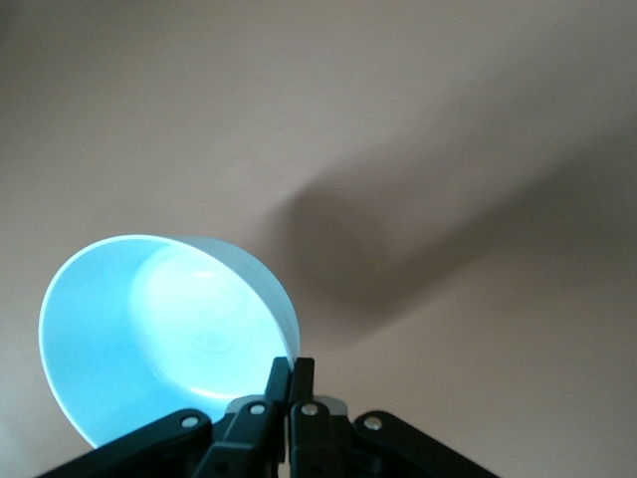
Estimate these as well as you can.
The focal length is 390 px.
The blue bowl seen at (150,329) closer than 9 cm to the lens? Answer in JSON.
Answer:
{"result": false}
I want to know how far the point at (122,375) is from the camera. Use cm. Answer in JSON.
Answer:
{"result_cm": 19.3}
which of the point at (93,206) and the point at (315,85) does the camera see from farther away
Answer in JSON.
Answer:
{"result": "point at (93,206)"}
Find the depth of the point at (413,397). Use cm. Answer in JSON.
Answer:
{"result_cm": 30.9}
